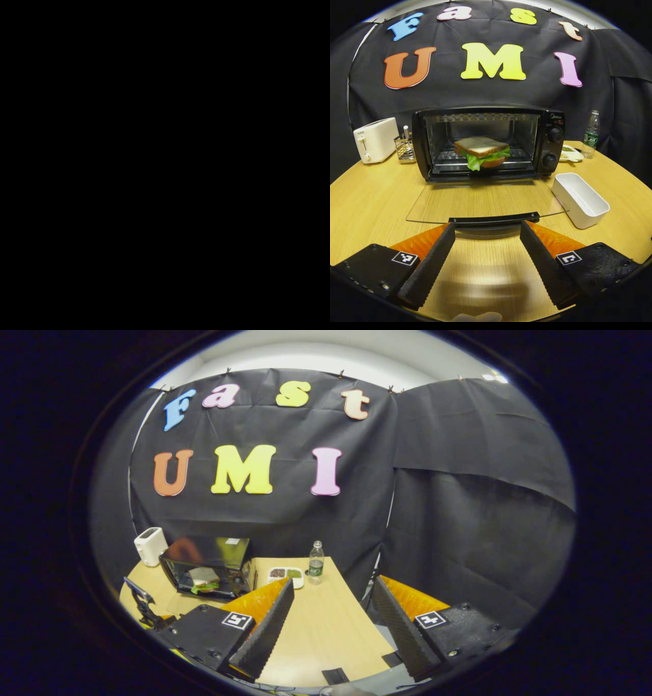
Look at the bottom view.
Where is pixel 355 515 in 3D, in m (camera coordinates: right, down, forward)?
(0.170, -0.003, 0.980)

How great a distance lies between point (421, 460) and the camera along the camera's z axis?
70.5 centimetres

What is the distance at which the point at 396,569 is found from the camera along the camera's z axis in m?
0.899

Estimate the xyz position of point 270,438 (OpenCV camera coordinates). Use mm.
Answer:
(-312, -483, 754)

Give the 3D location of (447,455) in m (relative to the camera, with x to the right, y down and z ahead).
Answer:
(0.543, -0.310, 0.541)

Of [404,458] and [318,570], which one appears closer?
[318,570]

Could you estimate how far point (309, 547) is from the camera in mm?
944

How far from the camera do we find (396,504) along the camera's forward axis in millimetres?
950

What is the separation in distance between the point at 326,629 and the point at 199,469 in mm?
1035

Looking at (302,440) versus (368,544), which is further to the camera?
(368,544)

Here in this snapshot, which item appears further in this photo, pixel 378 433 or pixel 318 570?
pixel 378 433

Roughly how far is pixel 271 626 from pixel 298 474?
2.748ft

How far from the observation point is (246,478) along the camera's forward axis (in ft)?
2.564

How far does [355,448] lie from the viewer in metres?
0.848

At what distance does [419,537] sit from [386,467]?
0.518 meters

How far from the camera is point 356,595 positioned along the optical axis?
1212 mm

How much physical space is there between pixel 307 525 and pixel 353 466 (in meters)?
0.465

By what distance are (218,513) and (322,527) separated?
610 millimetres

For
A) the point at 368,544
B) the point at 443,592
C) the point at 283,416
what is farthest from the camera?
the point at 368,544

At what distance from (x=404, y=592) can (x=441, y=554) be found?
689 millimetres

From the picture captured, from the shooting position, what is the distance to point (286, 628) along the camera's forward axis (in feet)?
1.247

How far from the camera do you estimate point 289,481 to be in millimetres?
834

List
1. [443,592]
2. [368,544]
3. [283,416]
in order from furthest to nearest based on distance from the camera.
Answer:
[368,544] > [283,416] > [443,592]
